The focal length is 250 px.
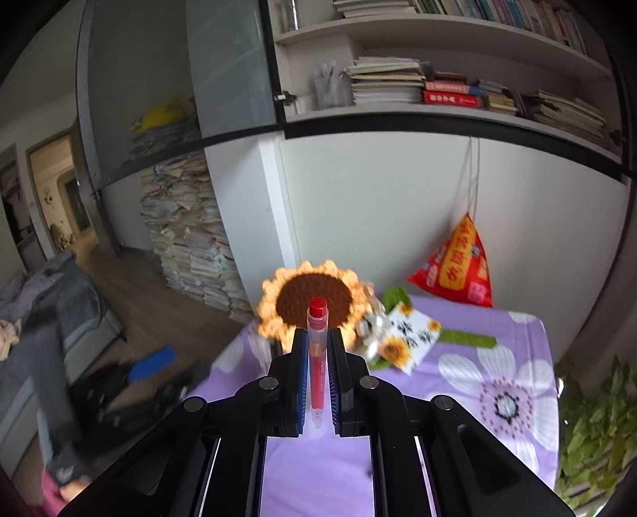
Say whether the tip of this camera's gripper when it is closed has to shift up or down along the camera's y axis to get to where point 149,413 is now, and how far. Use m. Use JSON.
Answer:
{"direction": "down", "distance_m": 0.059}

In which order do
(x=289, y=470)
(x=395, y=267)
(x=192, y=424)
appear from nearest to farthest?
(x=192, y=424) → (x=289, y=470) → (x=395, y=267)

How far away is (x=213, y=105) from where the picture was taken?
0.553 m

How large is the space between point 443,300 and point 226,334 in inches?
40.81

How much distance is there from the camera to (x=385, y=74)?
0.443m

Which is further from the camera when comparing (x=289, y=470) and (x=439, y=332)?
(x=439, y=332)

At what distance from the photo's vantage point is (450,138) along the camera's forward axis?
42.9 centimetres

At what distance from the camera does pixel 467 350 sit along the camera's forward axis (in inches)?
13.17

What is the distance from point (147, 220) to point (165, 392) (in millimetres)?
1513

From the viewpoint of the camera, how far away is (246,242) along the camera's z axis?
2.636ft

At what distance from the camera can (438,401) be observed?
0.216 ft

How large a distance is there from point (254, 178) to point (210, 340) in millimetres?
863

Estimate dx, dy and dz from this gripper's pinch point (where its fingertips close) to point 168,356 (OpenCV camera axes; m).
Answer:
(-0.150, 0.049, 0.076)

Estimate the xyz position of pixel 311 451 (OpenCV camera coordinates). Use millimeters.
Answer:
(-7, 228, 250)

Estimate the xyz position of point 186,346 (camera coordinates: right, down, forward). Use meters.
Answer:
(-0.673, 0.386, 1.105)

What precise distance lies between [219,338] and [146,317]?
0.662 m

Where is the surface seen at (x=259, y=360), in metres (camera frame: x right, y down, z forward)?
(-0.096, 0.150, 0.390)

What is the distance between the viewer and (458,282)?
454 millimetres

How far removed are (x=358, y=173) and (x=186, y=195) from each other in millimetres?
786

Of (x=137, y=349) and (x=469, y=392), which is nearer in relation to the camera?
(x=469, y=392)

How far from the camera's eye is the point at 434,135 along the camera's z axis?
1.453 ft

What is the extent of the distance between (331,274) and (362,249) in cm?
25.9

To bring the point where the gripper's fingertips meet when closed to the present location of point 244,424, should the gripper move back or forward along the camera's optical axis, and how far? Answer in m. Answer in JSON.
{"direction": "back", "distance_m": 0.071}

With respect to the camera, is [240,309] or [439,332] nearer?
[439,332]

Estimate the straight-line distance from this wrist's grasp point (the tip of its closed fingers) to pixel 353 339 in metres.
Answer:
0.267

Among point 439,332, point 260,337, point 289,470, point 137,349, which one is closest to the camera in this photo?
point 289,470

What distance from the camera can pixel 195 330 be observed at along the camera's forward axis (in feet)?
3.931
